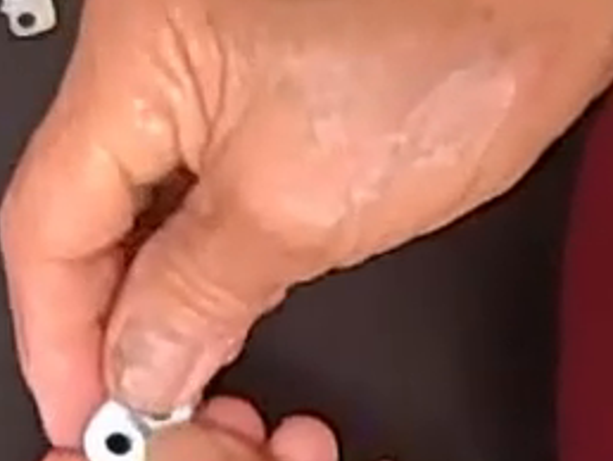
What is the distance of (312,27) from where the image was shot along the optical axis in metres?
0.25

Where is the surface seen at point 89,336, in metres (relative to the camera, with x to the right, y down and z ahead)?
(-0.040, 0.019, 0.278)

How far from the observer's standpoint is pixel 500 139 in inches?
10.20

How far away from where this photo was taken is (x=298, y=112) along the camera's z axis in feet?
0.83

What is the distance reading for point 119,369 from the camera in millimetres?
281

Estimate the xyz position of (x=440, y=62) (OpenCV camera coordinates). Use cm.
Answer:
(2.2, -2.7, 25.3)

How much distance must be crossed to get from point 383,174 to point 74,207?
0.05 metres

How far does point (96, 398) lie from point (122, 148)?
5.3 centimetres

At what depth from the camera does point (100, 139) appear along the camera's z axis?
25.8 centimetres

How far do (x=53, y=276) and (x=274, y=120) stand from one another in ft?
0.16

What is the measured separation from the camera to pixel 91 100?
0.839 ft

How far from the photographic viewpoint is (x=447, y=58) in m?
0.25

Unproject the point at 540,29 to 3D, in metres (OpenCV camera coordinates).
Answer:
(0.038, -0.033, 0.256)

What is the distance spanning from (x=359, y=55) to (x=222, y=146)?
0.03 m

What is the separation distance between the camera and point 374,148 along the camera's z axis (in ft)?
0.83

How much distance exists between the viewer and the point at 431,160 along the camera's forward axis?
25.5cm

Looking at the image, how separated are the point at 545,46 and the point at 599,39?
1.1cm

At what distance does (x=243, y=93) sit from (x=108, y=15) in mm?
26
